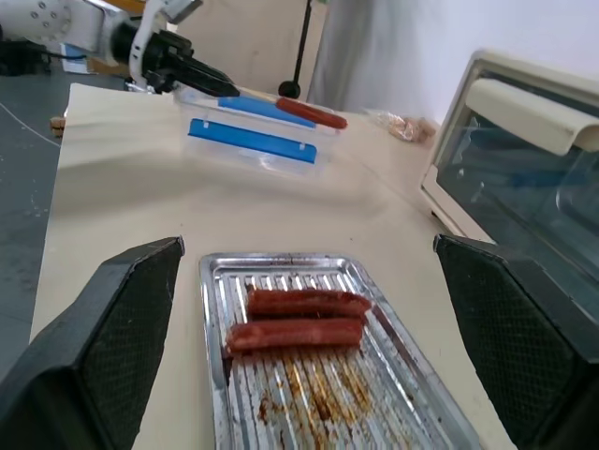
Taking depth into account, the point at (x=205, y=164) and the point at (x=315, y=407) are 13.7 in apart.
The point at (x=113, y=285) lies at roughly 2.6 in from the camera.
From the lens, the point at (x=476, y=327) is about 3.2 in away.
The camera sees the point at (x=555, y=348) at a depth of 2.3 in.
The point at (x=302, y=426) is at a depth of 8.1 in.
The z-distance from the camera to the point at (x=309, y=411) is 8.5 in.
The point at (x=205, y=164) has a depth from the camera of 18.9 in.
